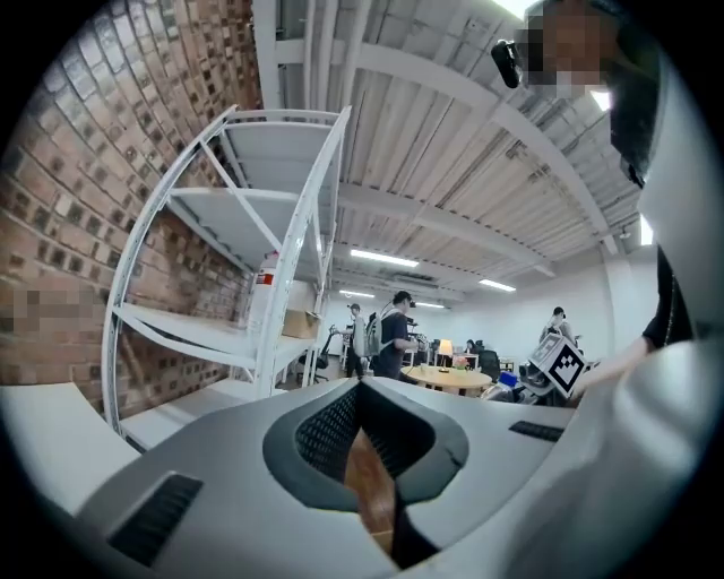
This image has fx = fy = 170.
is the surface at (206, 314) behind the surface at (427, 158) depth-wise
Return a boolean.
False

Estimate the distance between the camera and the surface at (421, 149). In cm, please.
153.0

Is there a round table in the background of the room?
Yes, there is.

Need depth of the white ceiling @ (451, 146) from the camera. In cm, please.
139.7

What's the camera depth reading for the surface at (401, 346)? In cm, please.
143.8

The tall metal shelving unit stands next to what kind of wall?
A brick wall

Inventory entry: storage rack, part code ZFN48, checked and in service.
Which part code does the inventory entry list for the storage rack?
The part code listed for the storage rack is ZFN48.

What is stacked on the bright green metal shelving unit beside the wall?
The metal shelving unit is white, not bright green.

